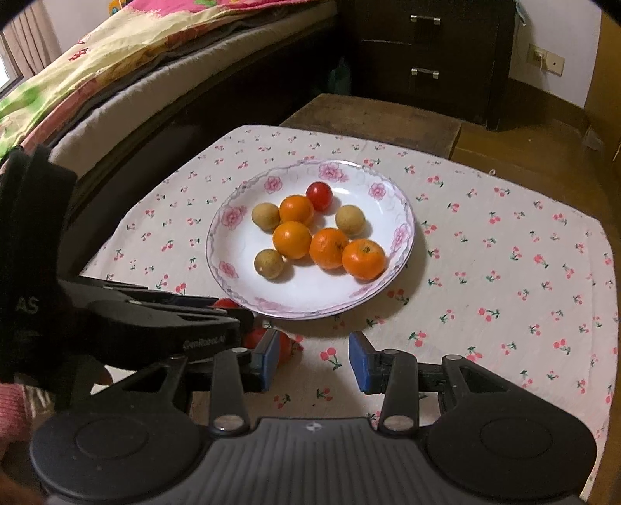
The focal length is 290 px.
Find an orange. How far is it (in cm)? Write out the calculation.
Pixel: (363, 256)
Endpoints: (342, 259), (385, 259)
Apparent size = 385 - 342 = 43 px
Real size ≈ 3.3 cm
Distance = focal length * real size / apparent size = 290 * 3.3 / 43 = 22.3 cm
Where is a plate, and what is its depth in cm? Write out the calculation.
Pixel: (305, 291)
Endpoints: (209, 268), (412, 211)
Apparent size = sqrt((412 - 209)^2 + (268 - 211)^2) = 211 px
Real size ≈ 17.9 cm
Distance = focal length * real size / apparent size = 290 * 17.9 / 211 = 24.6 cm
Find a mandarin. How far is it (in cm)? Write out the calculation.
Pixel: (328, 242)
Endpoints: (322, 268), (334, 228)
Apparent size = sqrt((334 - 322)^2 + (268 - 228)^2) = 42 px
Real size ≈ 3.4 cm
Distance = focal length * real size / apparent size = 290 * 3.4 / 42 = 23.5 cm
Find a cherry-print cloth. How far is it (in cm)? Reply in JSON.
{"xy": [507, 279], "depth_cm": 21.9}
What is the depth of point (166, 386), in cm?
6.6
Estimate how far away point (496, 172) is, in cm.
67.6
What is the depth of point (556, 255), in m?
0.22
